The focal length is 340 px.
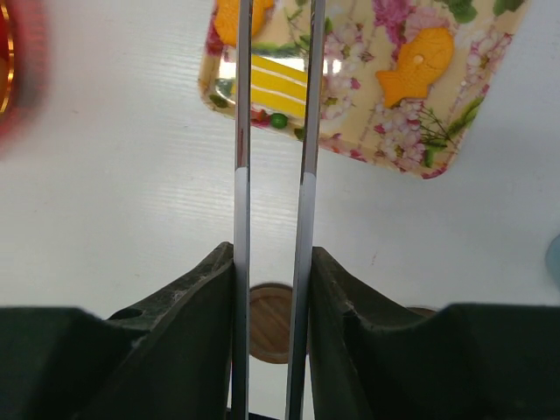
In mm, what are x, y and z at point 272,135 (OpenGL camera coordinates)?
(-4, 62, -295)

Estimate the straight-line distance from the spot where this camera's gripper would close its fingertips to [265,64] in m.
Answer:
0.161

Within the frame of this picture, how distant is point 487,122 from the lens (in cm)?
26.7

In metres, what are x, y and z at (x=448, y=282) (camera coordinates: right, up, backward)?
(0.153, -0.067, -0.306)

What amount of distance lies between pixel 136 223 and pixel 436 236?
280 mm

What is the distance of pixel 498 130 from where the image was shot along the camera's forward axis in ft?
0.875

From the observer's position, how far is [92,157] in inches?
12.86

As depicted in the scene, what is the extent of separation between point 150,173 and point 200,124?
0.228 ft

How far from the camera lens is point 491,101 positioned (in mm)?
262

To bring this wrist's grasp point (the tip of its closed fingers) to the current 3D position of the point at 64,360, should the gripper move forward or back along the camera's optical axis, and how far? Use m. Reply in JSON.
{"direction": "back", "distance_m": 0.118}

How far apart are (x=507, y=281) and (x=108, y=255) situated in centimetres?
38.0

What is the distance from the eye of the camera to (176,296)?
0.086 metres

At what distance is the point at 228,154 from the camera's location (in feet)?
1.003

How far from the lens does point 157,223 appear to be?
335 millimetres

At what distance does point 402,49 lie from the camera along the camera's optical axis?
25.1cm

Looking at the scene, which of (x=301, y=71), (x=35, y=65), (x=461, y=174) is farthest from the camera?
(x=35, y=65)

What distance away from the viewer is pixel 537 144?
26.5 centimetres

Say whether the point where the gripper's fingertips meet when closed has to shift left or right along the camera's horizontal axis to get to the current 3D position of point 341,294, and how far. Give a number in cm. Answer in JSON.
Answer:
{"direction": "right", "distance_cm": 1.8}

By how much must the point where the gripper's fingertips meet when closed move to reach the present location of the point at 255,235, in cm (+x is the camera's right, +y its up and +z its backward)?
(-1.8, -0.8, -17.3)

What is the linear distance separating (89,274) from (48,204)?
0.083 m

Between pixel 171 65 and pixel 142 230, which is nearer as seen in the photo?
pixel 171 65

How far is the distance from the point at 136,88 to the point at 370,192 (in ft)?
0.739

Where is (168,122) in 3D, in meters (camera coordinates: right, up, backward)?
(-0.098, 0.076, -0.306)

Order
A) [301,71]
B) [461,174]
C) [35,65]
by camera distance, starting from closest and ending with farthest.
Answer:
[301,71] < [461,174] < [35,65]

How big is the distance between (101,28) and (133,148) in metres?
0.104

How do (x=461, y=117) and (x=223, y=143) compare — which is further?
(x=223, y=143)

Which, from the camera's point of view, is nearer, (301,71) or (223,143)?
(301,71)
